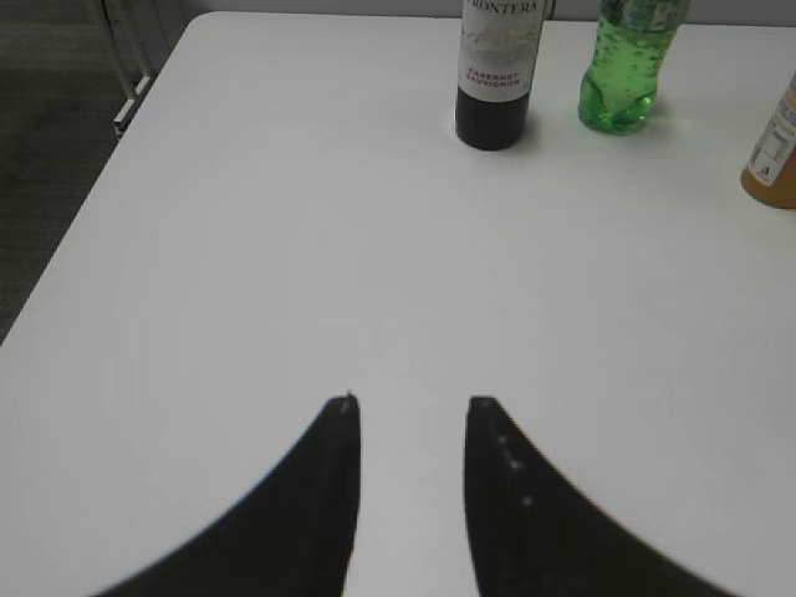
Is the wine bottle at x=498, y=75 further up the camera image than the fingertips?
yes
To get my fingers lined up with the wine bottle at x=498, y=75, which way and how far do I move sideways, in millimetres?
right by 74
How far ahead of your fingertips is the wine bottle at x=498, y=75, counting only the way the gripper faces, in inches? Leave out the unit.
16.6
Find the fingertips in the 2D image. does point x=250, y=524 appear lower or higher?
lower
